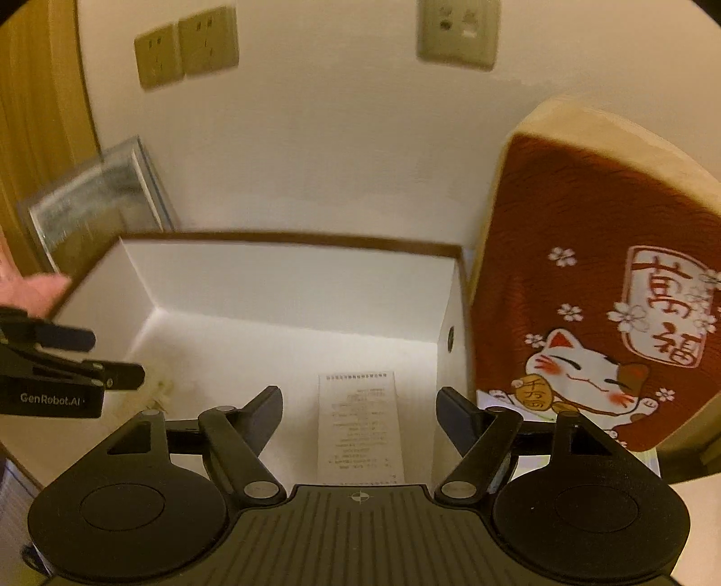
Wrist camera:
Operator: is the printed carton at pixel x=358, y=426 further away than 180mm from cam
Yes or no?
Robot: Yes.
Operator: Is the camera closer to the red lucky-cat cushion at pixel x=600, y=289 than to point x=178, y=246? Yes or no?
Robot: Yes.
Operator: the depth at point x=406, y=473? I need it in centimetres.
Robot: Estimated at 23.7cm.
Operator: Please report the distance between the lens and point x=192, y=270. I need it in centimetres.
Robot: Close to 30.4cm.
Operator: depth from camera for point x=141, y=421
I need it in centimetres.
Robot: Around 7.4cm.
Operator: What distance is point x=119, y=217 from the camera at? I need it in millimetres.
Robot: It's 395mm away.
